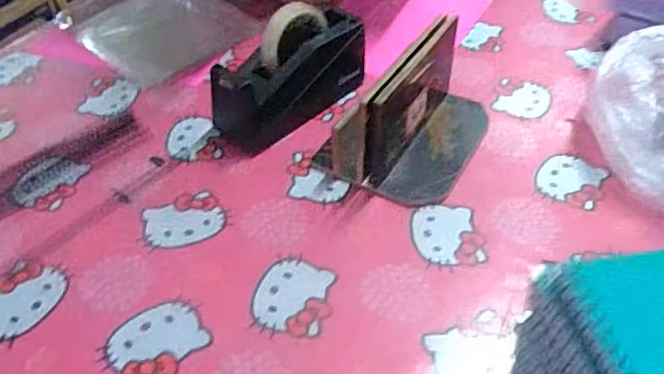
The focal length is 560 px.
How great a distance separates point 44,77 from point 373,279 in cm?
57.7

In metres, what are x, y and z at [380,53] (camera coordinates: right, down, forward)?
(0.071, -0.193, 0.816)

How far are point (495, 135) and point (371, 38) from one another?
0.27 metres

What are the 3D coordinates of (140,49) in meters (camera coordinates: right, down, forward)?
(-0.285, -0.205, 0.852)

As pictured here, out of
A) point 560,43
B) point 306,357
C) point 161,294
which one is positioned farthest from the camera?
point 560,43

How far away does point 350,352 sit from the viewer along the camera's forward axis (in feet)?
1.61

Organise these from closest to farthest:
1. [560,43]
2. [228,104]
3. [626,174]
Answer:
1. [626,174]
2. [228,104]
3. [560,43]

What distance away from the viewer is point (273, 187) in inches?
24.98

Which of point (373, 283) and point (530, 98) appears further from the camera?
point (530, 98)

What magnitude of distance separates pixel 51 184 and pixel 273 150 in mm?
254

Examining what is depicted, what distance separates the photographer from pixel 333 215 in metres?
0.60

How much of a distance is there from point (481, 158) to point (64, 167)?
0.49 meters

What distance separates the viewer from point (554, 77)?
771 millimetres

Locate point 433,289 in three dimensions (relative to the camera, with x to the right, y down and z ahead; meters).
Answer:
(0.097, 0.098, 0.534)

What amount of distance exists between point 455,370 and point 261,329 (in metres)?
0.17

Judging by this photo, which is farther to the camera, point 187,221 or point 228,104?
point 228,104

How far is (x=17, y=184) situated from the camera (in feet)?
2.13

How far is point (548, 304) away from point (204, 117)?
1.839ft

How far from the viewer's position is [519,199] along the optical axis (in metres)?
0.61

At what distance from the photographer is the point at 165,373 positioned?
483 mm

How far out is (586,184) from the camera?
61.6 cm

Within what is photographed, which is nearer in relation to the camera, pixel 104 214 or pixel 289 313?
pixel 289 313

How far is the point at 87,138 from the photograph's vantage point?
71.2 centimetres
